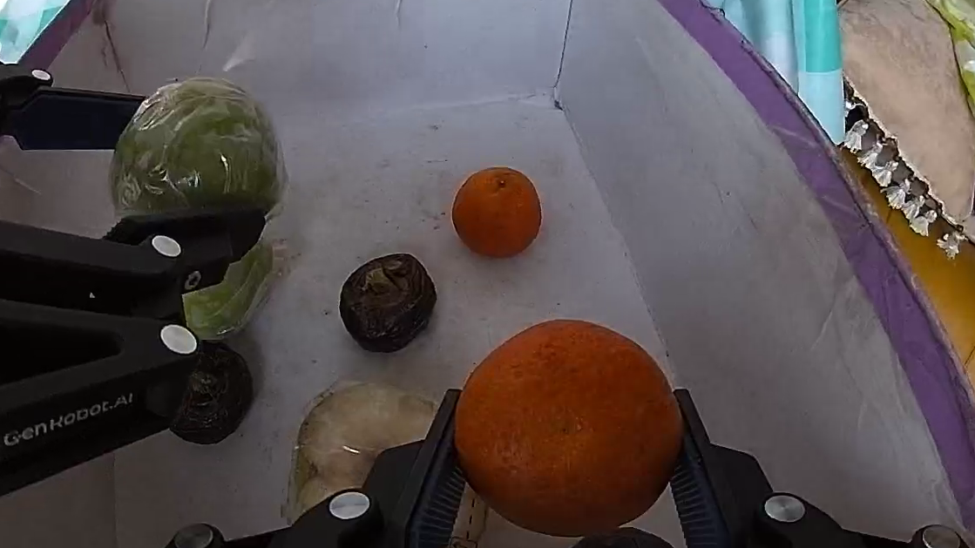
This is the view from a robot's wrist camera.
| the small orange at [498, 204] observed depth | 21 cm |
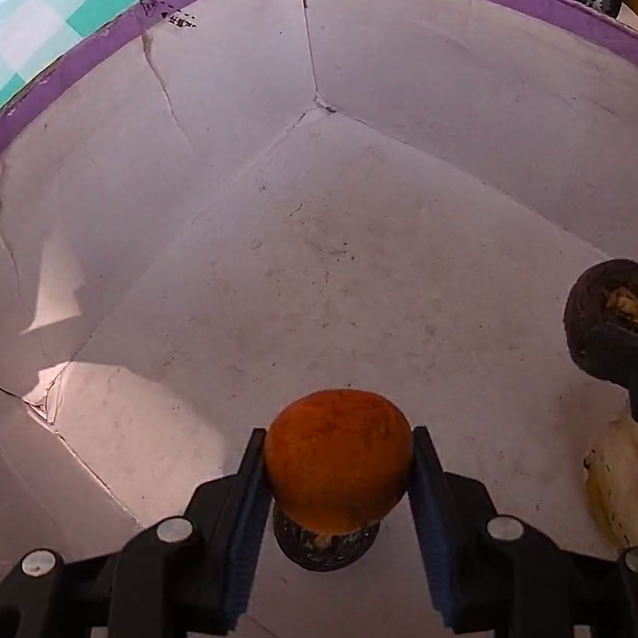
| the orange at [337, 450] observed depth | 10 cm |
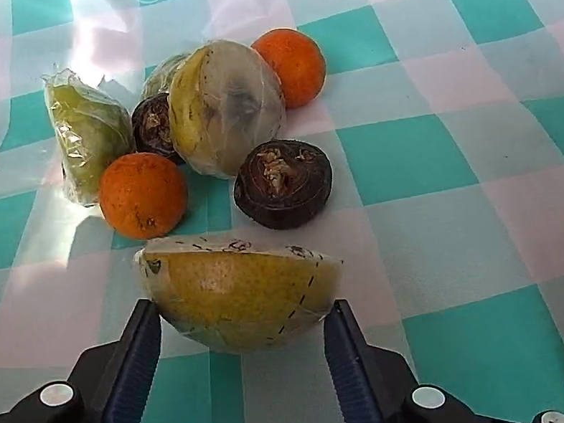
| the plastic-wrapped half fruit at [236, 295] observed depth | 10 cm |
